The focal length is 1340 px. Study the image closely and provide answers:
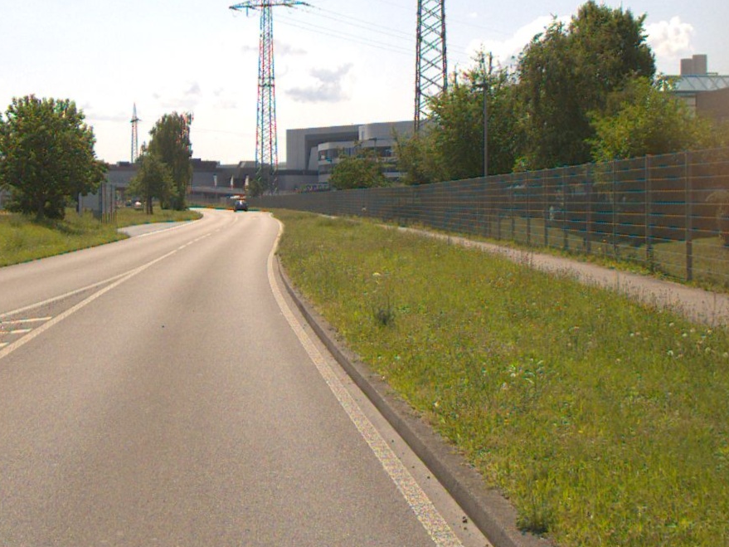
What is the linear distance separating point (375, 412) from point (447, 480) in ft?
7.97

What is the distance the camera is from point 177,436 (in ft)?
28.9

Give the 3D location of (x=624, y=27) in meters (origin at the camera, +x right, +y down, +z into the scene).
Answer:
(12.14, -11.05, 64.23)

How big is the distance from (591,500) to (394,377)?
15.6ft

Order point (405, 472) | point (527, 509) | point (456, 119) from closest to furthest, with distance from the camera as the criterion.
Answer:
point (527, 509), point (405, 472), point (456, 119)

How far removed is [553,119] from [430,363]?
156ft

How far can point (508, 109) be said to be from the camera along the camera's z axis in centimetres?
5831

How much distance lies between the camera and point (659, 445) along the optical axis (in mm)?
7610

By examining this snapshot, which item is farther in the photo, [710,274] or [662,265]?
[662,265]

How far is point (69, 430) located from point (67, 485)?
1.67 meters

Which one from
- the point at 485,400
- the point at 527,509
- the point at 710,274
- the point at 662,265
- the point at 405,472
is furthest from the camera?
the point at 662,265

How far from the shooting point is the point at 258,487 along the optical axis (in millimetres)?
7341

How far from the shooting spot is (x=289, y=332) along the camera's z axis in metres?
15.9

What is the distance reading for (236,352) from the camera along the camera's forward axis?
45.2 ft

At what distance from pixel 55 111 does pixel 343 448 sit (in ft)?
196

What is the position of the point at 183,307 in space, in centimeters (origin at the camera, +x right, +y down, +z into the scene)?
(-267, 48, 1973)

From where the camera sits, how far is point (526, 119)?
62677mm

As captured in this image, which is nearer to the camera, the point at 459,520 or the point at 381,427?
the point at 459,520

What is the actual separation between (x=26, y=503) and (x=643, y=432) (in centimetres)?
356

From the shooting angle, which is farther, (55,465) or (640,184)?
(640,184)

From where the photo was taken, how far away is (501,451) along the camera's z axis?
750 centimetres

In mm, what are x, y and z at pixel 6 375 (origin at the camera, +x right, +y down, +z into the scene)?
(-3223, 886, 11869)

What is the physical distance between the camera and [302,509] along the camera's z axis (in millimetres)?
6955
